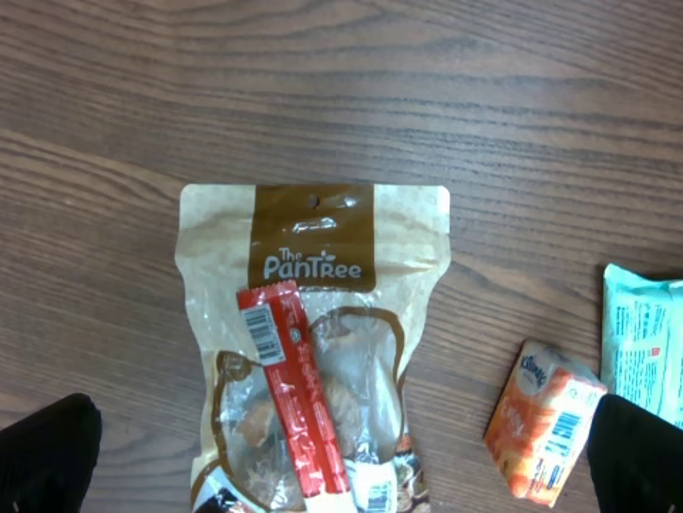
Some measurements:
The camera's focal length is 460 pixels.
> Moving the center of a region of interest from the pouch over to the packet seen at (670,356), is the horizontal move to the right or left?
Right.
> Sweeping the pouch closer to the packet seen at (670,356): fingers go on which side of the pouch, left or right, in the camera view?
Left.
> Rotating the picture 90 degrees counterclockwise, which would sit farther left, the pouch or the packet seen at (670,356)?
The pouch.
